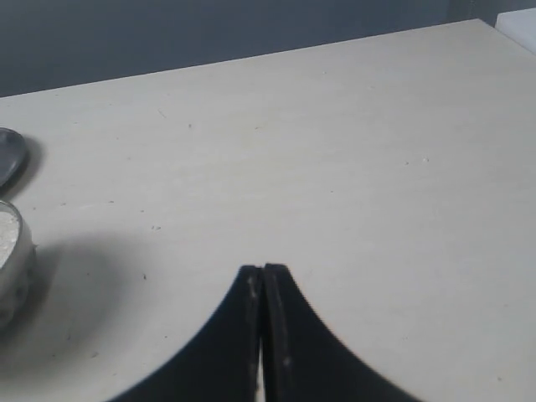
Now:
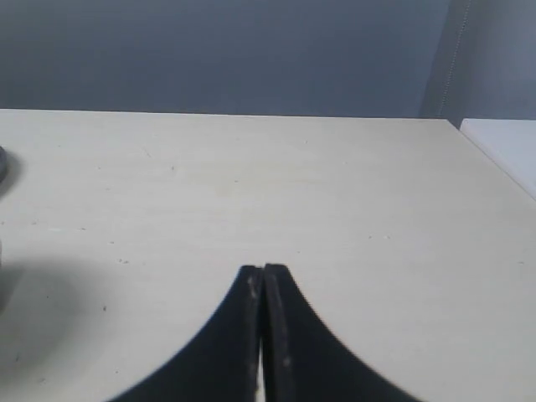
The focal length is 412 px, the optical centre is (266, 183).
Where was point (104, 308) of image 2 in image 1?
[144, 277]
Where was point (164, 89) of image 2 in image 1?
[170, 44]
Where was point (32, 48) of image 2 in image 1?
[31, 28]
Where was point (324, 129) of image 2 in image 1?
[343, 55]
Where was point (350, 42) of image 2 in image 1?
out of view
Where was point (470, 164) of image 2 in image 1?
[511, 64]
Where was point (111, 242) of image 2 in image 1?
[141, 211]
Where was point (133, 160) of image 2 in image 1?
[149, 124]
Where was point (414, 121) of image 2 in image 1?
[443, 27]
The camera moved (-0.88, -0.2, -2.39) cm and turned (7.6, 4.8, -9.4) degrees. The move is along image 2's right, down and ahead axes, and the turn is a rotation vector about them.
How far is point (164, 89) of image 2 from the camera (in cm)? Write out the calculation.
Same point in image 1: (170, 44)
Lens distortion: small
With the camera's turn undone = (170, 44) rotated by (-7.6, -4.8, 9.4) degrees = (157, 84)
Shift in x = 157 − 164 = -7 px, too small to triangulate
Depth by eye ≈ 86.4 cm
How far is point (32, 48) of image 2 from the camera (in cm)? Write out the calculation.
Same point in image 1: (31, 28)
Lens distortion: small
With the camera's turn undone = (31, 28) rotated by (-7.6, -4.8, 9.4) degrees = (20, 43)
Shift in x = 20 − 32 = -12 px
Pixels from centre = 20 − 266 = -246 px
Depth = (focal length × move right − pixels from centre × move ahead) ÷ shift = (412 × (-0.88) − (-246) × (-2.39)) ÷ (-12) = (-362.56 − 587.94) ÷ (-12) = -950.5 ÷ (-12) = 79.2 cm
